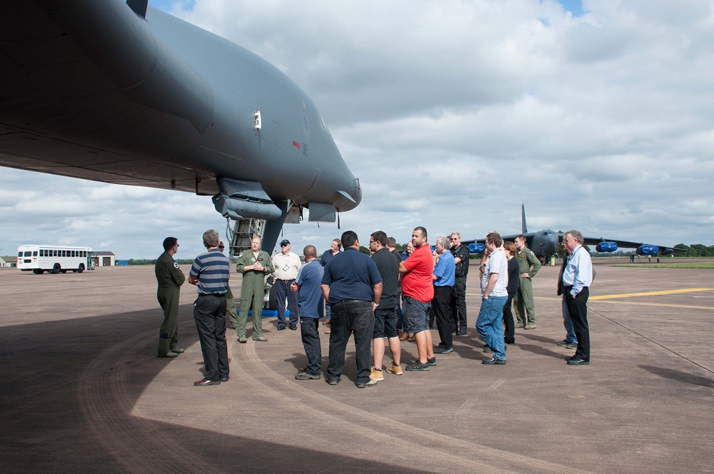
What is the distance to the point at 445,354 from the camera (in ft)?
22.8

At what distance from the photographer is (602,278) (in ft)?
78.2

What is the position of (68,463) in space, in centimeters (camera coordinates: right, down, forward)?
(-191, 150, 323)

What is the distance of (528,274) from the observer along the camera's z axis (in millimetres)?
8930

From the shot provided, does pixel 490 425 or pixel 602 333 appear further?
pixel 602 333

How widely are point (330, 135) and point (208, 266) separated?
4.49 m

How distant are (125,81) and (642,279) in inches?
963

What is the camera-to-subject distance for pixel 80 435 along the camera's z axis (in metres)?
3.77

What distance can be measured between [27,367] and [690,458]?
6.93m

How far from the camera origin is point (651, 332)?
8.30 meters

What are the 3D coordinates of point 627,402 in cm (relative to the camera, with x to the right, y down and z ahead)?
(250, 153, 453)

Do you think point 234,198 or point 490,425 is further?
point 234,198

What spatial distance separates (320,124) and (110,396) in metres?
5.70

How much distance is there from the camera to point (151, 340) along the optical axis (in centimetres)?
798

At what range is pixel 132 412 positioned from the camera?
170 inches

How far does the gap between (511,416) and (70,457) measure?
11.1 ft

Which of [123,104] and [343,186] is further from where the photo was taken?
[343,186]

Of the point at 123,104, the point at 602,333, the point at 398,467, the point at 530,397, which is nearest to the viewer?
the point at 398,467

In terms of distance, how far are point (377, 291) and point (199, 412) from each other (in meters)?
2.13

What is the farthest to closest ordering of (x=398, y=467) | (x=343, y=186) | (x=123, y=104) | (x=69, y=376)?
(x=343, y=186) → (x=69, y=376) → (x=123, y=104) → (x=398, y=467)

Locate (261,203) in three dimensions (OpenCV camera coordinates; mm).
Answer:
(-1387, -493, 7125)

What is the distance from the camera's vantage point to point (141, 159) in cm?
529

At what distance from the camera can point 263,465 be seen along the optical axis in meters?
3.20
